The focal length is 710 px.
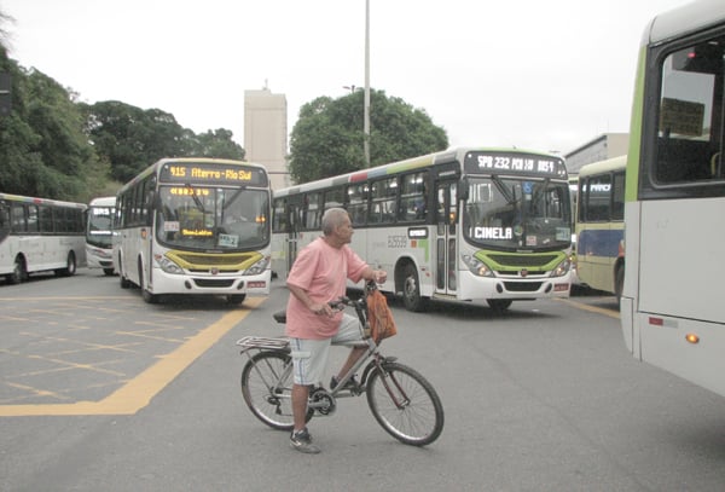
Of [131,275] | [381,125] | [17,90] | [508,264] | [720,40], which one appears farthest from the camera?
[381,125]

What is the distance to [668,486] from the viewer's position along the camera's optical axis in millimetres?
4215

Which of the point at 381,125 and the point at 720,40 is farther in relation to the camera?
the point at 381,125

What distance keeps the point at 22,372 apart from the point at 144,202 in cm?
812

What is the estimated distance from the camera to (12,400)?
21.7ft

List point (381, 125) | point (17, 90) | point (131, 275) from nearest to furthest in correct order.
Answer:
point (131, 275) < point (17, 90) < point (381, 125)

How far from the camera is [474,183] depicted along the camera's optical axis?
12.3m

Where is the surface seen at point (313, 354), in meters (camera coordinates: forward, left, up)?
(4.92, 0.34, -0.75)

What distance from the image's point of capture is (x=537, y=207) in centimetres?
1248

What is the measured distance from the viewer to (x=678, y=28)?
4.80 m

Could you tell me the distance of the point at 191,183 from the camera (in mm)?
14047

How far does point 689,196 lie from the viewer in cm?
458

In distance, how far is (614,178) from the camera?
13.9 metres

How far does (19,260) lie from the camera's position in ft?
76.3

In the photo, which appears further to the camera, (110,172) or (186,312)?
(110,172)

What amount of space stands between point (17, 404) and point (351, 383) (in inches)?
131

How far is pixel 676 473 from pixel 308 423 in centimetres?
271

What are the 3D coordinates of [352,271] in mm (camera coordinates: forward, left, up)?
(5086, 73, -181)

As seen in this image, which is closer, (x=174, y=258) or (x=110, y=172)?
(x=174, y=258)

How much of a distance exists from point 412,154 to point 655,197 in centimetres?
4066

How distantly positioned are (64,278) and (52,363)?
63.8 ft

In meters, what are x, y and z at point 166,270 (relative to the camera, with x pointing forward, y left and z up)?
(13.61, 3.74, -0.46)

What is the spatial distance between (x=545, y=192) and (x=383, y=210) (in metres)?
3.72
